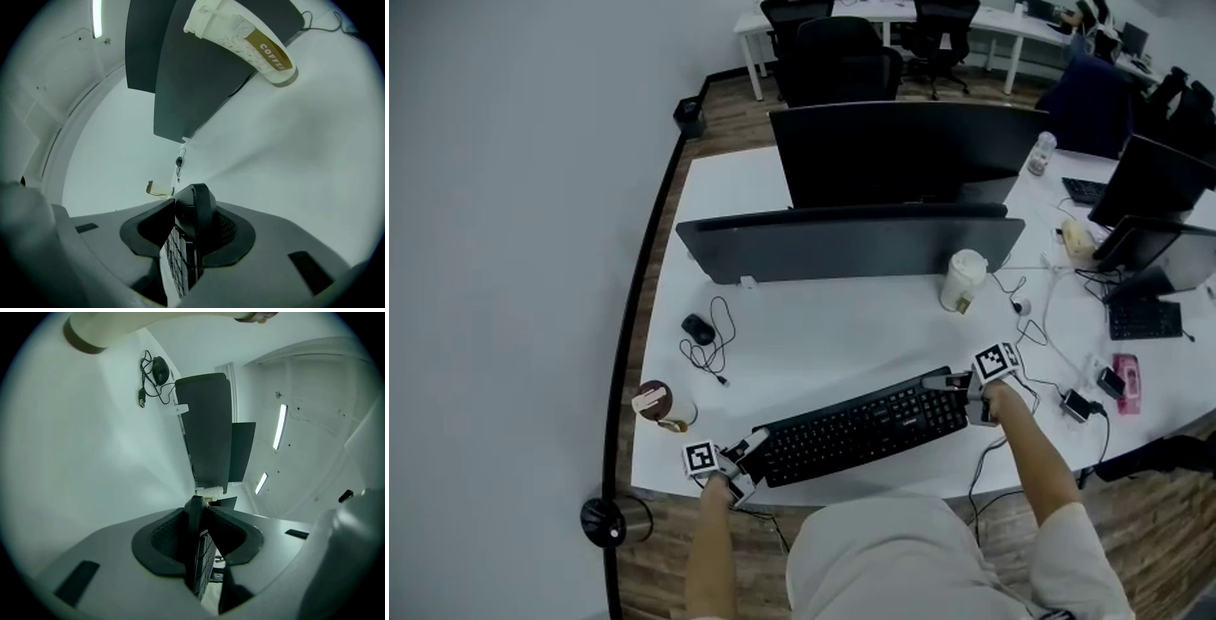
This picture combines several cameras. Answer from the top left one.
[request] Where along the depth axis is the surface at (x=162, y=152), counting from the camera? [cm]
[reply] It's about 142.8 cm away.
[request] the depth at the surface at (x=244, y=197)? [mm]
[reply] I'd estimate 145 mm.
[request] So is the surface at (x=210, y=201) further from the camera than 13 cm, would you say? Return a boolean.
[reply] False
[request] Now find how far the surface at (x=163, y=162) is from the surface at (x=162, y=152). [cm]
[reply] About 14.9 cm apart.
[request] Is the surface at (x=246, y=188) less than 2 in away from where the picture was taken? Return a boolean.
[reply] False
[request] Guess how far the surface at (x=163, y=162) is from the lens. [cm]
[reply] About 139.4 cm.
